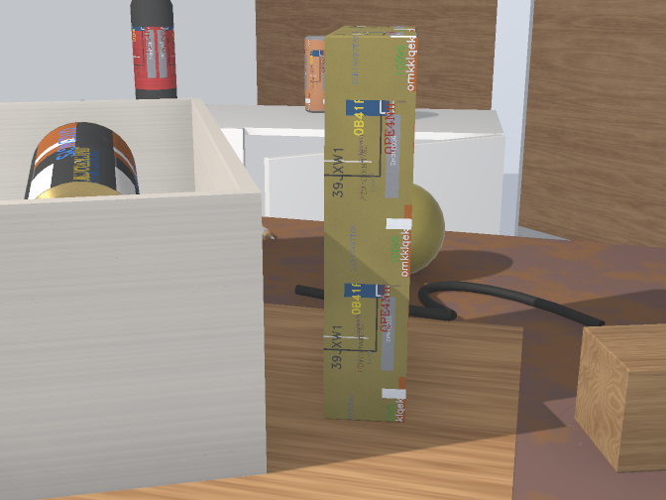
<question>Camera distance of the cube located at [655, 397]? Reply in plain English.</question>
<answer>35.0 cm or so.</answer>
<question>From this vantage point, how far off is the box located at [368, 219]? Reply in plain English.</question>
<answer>Around 37.0 cm.</answer>
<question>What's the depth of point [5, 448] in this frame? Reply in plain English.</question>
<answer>Its depth is about 32.7 cm.</answer>
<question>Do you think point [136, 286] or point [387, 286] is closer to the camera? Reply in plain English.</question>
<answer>Point [136, 286], I think.</answer>
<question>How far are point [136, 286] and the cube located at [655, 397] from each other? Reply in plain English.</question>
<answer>It's about 21.3 cm.</answer>
